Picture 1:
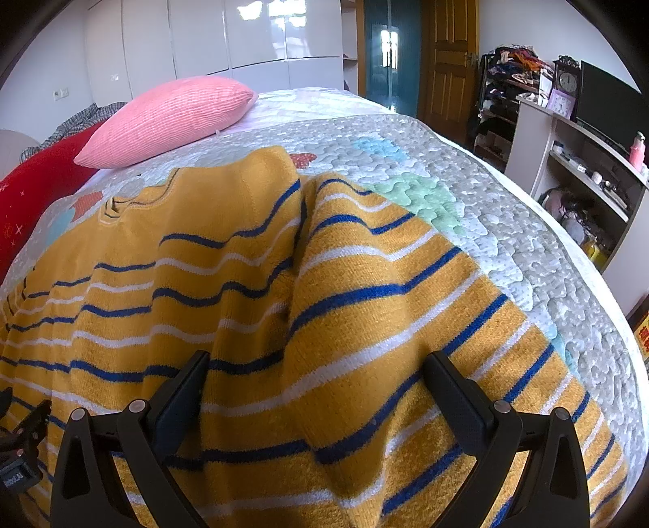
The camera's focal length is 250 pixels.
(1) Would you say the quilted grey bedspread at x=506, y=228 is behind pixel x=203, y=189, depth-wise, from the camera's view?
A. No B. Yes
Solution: A
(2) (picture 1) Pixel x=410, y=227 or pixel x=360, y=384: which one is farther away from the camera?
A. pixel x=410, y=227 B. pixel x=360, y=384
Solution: A
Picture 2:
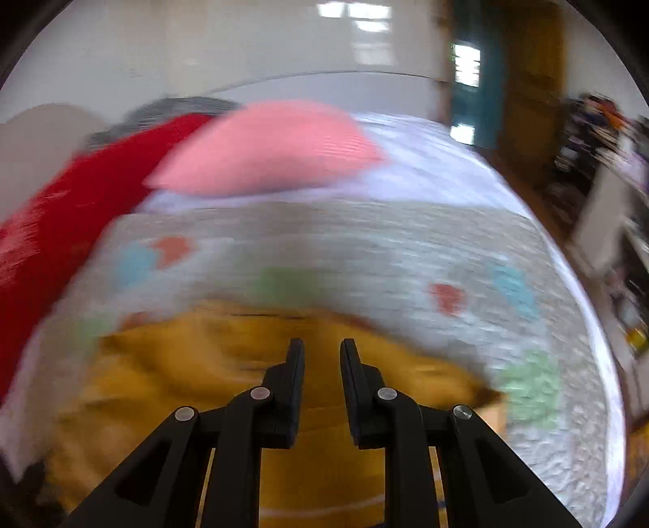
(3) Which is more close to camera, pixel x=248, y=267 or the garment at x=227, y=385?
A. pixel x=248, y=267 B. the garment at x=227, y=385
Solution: B
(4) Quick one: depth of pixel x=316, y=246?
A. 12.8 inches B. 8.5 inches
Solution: A
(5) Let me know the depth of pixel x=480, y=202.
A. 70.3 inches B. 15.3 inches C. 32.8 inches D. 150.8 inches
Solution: B
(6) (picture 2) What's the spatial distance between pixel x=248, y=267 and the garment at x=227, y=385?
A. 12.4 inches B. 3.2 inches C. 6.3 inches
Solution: C
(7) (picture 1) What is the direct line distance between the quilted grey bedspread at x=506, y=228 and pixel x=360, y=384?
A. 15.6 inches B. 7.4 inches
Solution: B
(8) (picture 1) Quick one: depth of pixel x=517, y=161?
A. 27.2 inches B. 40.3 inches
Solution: B
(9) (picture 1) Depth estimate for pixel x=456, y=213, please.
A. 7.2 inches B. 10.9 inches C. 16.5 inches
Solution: A
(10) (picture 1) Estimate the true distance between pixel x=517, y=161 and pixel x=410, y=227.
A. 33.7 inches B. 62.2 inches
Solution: B
